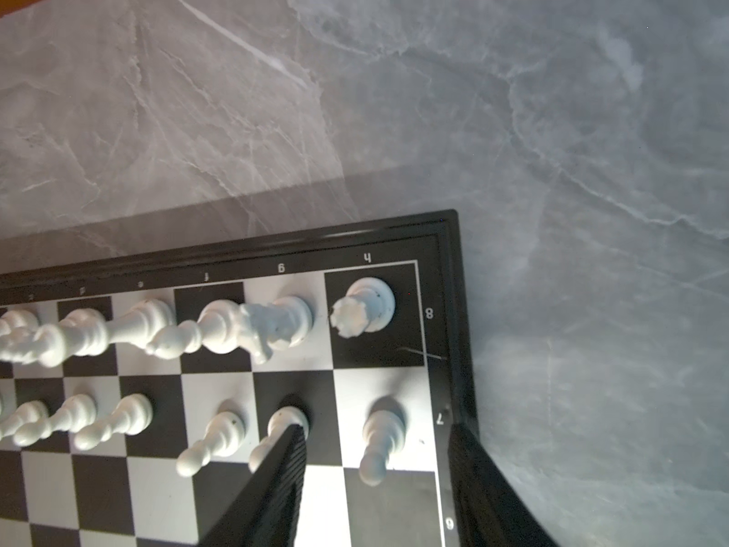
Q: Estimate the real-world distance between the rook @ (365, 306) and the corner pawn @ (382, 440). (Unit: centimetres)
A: 4.8 cm
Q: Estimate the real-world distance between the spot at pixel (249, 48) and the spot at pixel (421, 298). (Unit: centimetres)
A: 13.7 cm
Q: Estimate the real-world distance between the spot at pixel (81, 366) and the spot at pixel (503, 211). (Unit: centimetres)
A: 20.5 cm
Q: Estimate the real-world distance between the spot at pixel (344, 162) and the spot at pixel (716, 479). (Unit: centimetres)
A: 17.8 cm
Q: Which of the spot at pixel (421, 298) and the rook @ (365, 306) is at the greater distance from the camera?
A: the spot at pixel (421, 298)
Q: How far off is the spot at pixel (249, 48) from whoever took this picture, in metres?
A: 0.145 m
